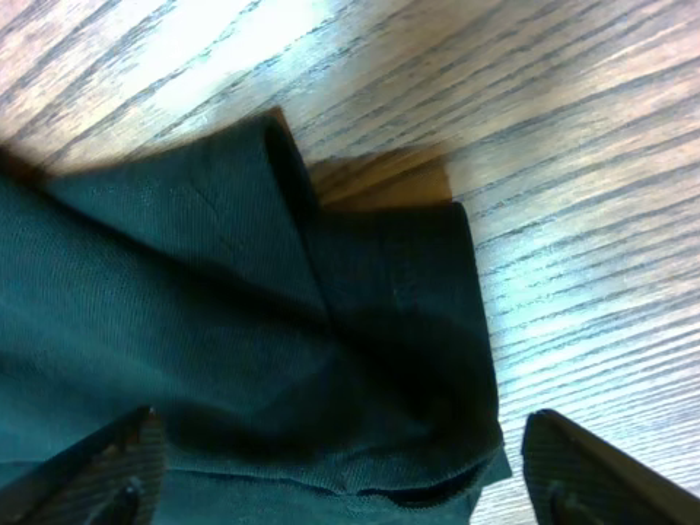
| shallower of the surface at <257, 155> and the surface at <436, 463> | The surface at <257, 155>. |
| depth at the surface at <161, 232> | 13.2 centimetres. |
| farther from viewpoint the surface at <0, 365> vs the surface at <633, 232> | The surface at <0, 365>. |
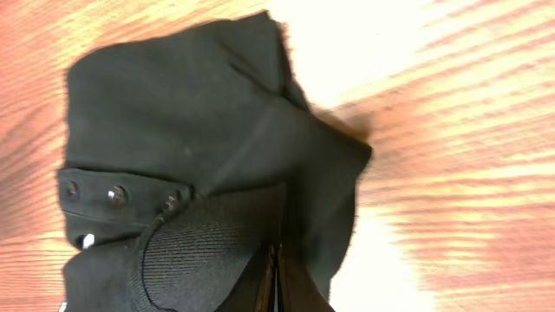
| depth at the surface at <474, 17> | 15.0 centimetres. |
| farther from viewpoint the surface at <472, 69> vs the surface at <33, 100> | The surface at <33, 100>. |
